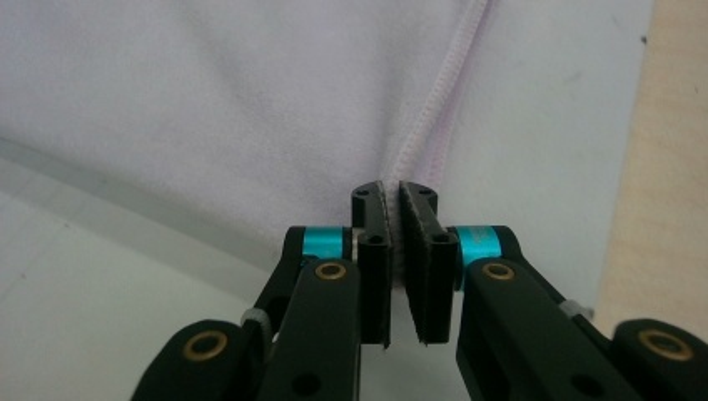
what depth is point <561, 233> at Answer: Close to 12.2 cm.
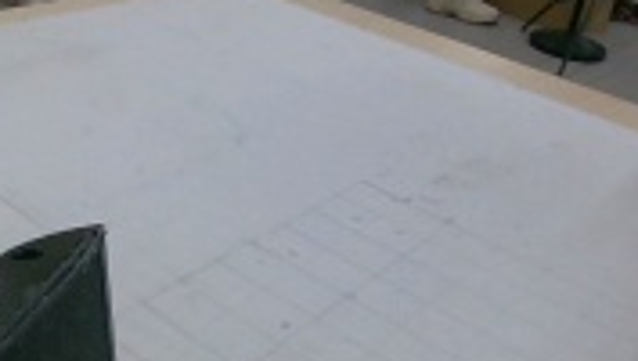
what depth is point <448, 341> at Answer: Close to 27.6 cm.
